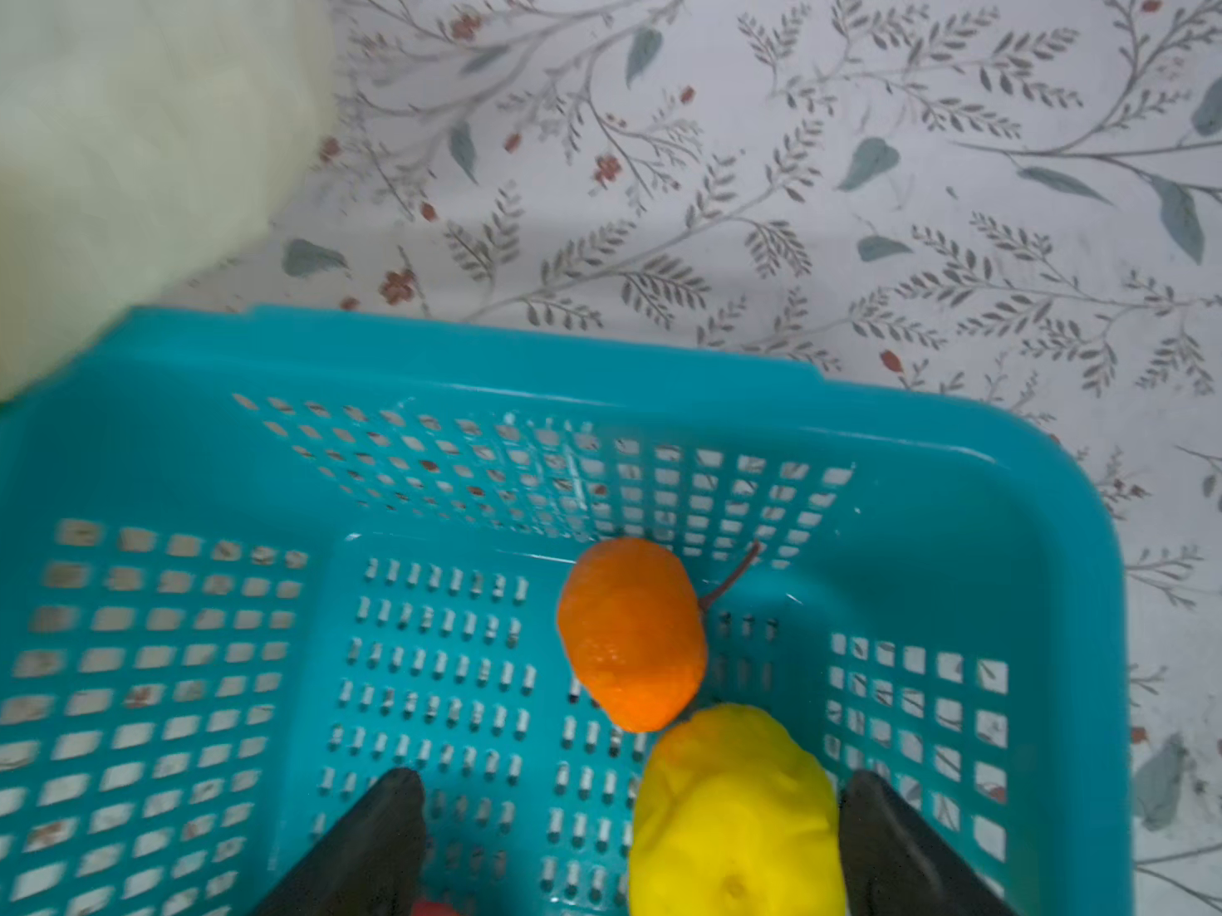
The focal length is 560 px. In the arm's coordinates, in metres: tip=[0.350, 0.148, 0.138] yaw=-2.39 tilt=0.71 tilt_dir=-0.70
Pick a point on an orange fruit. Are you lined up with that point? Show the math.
Orange fruit: pixel (630, 624)
Where the gripper would land if lowered straight down: (654, 724)
Error right in the image ≈ -0.005 m
Error up in the image ≈ 0.028 m
Image right, in the arm's axes = (cos(yaw), sin(yaw)) = (cos(-2.39), sin(-2.39)) = (-0.731, -0.683)
Image up, in the arm's axes = (-sin(yaw), cos(yaw)) = (0.683, -0.731)
Move = error right · image right + error up · image up = -0.005 · (-0.731, -0.683) + 0.028 · (0.683, -0.731) = (0.023, -0.017) m
Goal = tip + move = (0.350, 0.148) + (0.023, -0.017) = (0.373, 0.131) m
Length of the move = √(0.023² + (-0.017)²) = 0.029 m
Lined up (within 0.02 m)? 0.029 ≥ 0.02, so no
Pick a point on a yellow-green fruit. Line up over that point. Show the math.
Yellow-green fruit: pixel (735, 877)
Where the gripper would land if lowered straight down: (654, 724)
Error right in the image ≈ 0.022 m
Error up in the image ≈ -0.031 m
Image right, in the arm's axes = (cos(yaw), sin(yaw)) = (cos(-2.39), sin(-2.39)) = (-0.731, -0.683)
Image up, in the arm's axes = (-sin(yaw), cos(yaw)) = (0.683, -0.731)
Move = error right · image right + error up · image up = 0.022 · (-0.731, -0.683) + (-0.031) · (0.683, -0.731) = (-0.037, 0.008) m
Goal = tip + move = (0.350, 0.148) + (-0.037, 0.008) = (0.313, 0.156) m
Length of the move = √((-0.037)² + 0.008²) = 0.038 m
Lined up before moving (within 0.02 m)? 0.038 ≥ 0.02, so no
